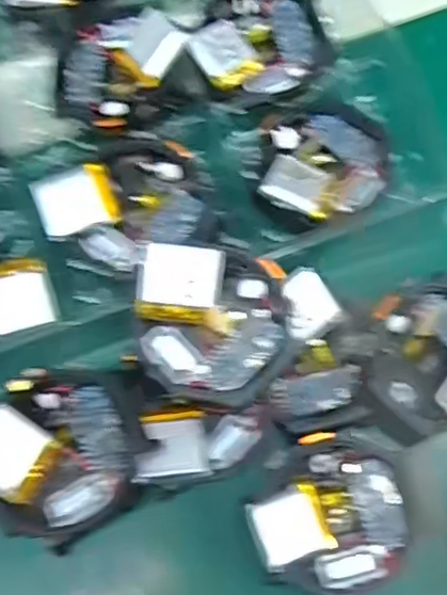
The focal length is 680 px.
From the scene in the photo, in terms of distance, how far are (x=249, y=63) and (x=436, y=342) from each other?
0.123 m

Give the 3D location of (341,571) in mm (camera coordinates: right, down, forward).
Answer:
(37, 85, 208)

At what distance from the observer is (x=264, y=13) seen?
0.870ft

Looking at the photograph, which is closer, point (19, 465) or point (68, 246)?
point (19, 465)

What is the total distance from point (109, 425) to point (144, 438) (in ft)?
0.037

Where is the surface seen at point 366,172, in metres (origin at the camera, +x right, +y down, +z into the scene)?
(0.052, -0.045, 0.246)

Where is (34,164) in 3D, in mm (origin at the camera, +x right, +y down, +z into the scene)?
(-70, -49, 255)

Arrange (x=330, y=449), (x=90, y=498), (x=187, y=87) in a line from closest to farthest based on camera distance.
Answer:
(x=90, y=498) → (x=330, y=449) → (x=187, y=87)

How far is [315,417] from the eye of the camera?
0.733 feet

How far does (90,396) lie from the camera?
20.4 cm

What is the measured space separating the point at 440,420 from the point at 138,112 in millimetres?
149

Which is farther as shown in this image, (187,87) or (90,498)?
(187,87)

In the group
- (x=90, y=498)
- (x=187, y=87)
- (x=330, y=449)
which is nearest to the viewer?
(x=90, y=498)

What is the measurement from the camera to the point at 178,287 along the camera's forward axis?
20.8 centimetres

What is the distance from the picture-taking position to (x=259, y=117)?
25.1 centimetres

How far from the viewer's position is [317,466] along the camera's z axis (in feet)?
0.714

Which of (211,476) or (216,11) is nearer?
(211,476)

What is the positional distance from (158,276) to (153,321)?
0.55 inches

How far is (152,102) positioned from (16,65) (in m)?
0.060

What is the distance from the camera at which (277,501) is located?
208mm

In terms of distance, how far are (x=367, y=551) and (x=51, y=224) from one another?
0.147m

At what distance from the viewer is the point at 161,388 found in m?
0.208

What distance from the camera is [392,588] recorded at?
314 mm
